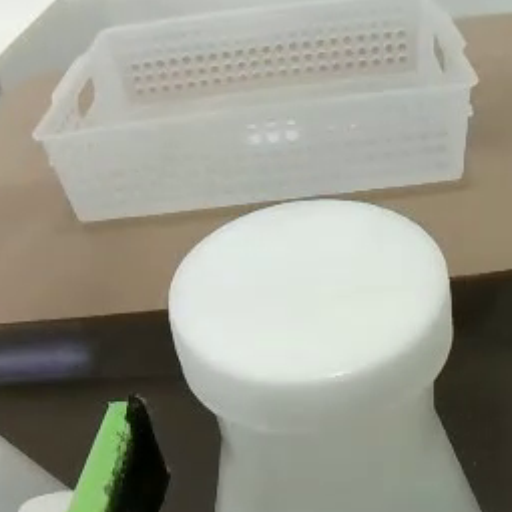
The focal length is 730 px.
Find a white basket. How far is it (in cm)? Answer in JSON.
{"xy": [183, 143], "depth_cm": 45.0}
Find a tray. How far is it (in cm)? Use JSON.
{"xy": [41, 380], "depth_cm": 35.6}
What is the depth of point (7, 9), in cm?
102.0
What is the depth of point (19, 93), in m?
0.700
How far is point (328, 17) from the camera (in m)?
0.617
